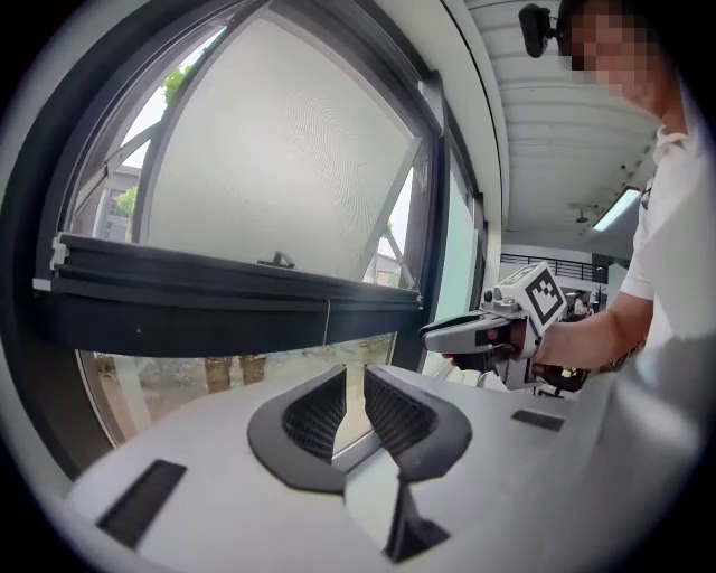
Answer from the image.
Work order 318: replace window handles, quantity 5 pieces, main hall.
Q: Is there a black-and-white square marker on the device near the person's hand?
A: Yes, there is
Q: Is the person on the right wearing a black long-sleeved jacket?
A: No, the person is wearing a white short-sleeved shirt.
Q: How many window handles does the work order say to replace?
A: The work order says to replace 5 window handles.
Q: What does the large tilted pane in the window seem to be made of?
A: Frosted or translucent glass
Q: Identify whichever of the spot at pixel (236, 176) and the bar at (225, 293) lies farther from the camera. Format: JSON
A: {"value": "spot at pixel (236, 176)"}
